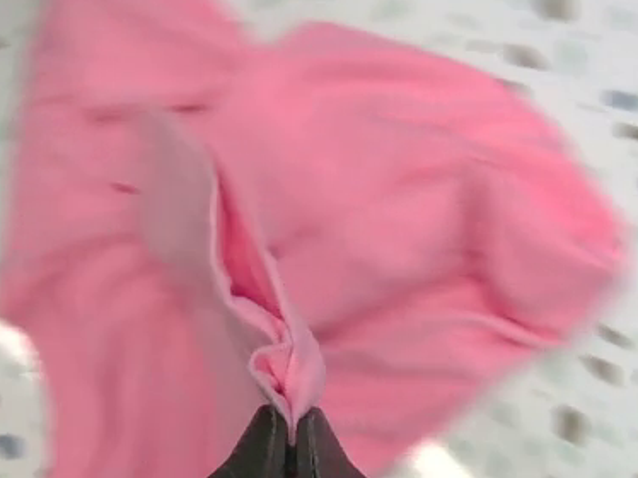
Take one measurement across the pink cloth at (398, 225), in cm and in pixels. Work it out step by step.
True size ≈ 35.2 cm
Edges: (7, 225), (616, 225)
Size in pixels = 616 − 7 = 609 px
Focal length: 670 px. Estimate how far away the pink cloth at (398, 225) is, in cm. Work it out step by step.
Depth = focal length × true size ÷ size in pixels = 670 × 35.2 ÷ 609 = 38.7 cm
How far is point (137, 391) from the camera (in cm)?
37.1
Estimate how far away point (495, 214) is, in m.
0.37
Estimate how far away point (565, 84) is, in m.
0.40
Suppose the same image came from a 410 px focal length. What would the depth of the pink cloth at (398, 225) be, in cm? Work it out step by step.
Depth = focal length × true size ÷ size in pixels = 410 × 35.2 ÷ 609 = 23.7 cm
